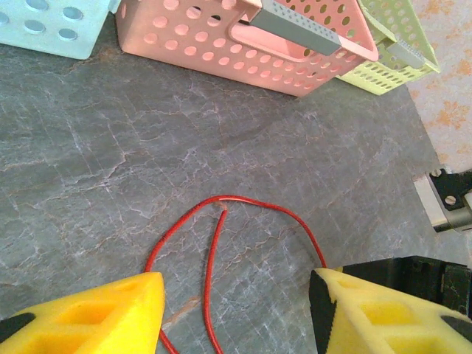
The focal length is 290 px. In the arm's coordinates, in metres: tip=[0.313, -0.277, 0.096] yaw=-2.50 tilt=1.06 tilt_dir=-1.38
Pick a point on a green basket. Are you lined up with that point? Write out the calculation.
Green basket: at (407, 58)
Where the gripper would land if lowered straight down: (141, 298)
Offset right in the image: about 0.244 m
Offset up in the image: about 0.257 m
Image right, in the arm's axes = (cos(yaw), sin(yaw)) = (cos(-2.50), sin(-2.50)) = (-0.801, -0.598)
Image up, in the arm's axes = (-sin(yaw), cos(yaw)) = (0.598, -0.801)
Move = offset right * image right + offset up * image up = 0.244 * (-0.801, -0.598) + 0.257 * (0.598, -0.801) = (-0.042, -0.352) m
Target = tip + move = (0.313, -0.277) + (-0.042, -0.352) = (0.271, -0.629) m
Length of the move = sqrt((-0.042)^2 + (-0.352)^2) = 0.354 m
Lined up (within 0.02 m)? 0.354 >= 0.02, so no
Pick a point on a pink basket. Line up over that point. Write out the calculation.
Pink basket: at (207, 36)
Where the gripper would land if lowered straight down: (141, 298)
Offset right in the image: about 0.005 m
Offset up in the image: about 0.159 m
Image right, in the arm's axes = (cos(yaw), sin(yaw)) = (cos(-2.50), sin(-2.50)) = (-0.801, -0.598)
Image up, in the arm's axes = (-sin(yaw), cos(yaw)) = (0.598, -0.801)
Move = offset right * image right + offset up * image up = 0.005 * (-0.801, -0.598) + 0.159 * (0.598, -0.801) = (0.091, -0.130) m
Target = tip + move = (0.313, -0.277) + (0.091, -0.130) = (0.404, -0.407) m
Length of the move = sqrt(0.091^2 + (-0.130)^2) = 0.159 m
Already lined up (within 0.02 m)? 0.159 >= 0.02, so no
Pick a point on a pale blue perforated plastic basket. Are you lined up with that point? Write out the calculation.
Pale blue perforated plastic basket: at (60, 27)
Where the gripper would land if lowered straight down: (141, 298)
Offset right in the image: about -0.072 m
Offset up in the image: about 0.125 m
Image right, in the arm's axes = (cos(yaw), sin(yaw)) = (cos(-2.50), sin(-2.50)) = (-0.801, -0.598)
Image up, in the arm's axes = (-sin(yaw), cos(yaw)) = (0.598, -0.801)
Move = offset right * image right + offset up * image up = -0.072 * (-0.801, -0.598) + 0.125 * (0.598, -0.801) = (0.132, -0.057) m
Target = tip + move = (0.313, -0.277) + (0.132, -0.057) = (0.445, -0.334) m
Length of the move = sqrt(0.132^2 + (-0.057)^2) = 0.144 m
Lined up (within 0.02 m)? 0.144 >= 0.02, so no
